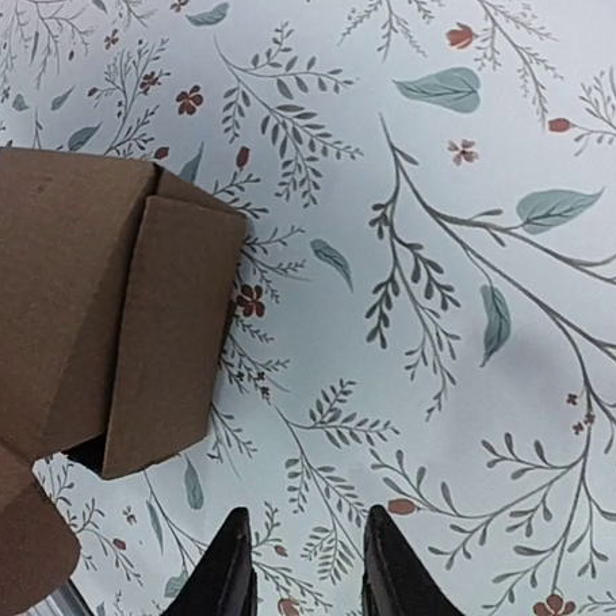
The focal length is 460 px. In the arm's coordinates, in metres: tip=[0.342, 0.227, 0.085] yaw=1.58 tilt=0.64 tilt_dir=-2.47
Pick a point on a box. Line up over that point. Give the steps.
Box: pixel (65, 335)
Going straight down, the gripper lands at: (392, 439)
Gap right in the image ≈ -0.074 m
Gap up in the image ≈ 0.042 m
Image right, in the arm's axes = (cos(yaw), sin(yaw)) = (cos(1.58), sin(1.58)) = (-0.009, 1.000)
Image up, in the arm's axes = (-sin(yaw), cos(yaw)) = (-1.000, -0.009)
Move = gap right × image right + gap up × image up = -0.074 × (-0.009, 1.000) + 0.042 × (-1.000, -0.009) = (-0.041, -0.074) m
Goal = tip + move = (0.342, 0.227) + (-0.041, -0.074) = (0.301, 0.153) m
Distance to move = √((-0.041)² + (-0.074)²) = 0.085 m
Lined up before the move (within 0.02 m)? 0.085 ≥ 0.02, so no
